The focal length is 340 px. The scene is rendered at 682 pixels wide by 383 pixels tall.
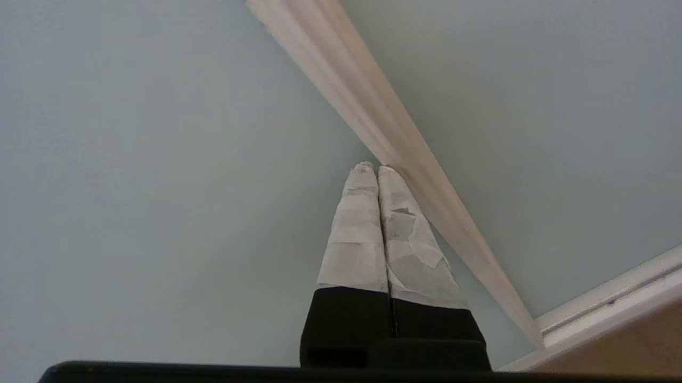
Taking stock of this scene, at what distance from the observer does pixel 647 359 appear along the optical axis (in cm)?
59.9

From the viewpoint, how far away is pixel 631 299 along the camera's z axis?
570mm

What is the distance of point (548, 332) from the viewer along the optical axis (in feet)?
1.971

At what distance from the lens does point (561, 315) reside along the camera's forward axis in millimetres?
583

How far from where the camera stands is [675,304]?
2.028 ft

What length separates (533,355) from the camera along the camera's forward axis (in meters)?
0.608

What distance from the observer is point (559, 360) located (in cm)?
65.2

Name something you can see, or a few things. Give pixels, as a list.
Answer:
- pale frame strip (394, 133)
- door panel (134, 160)
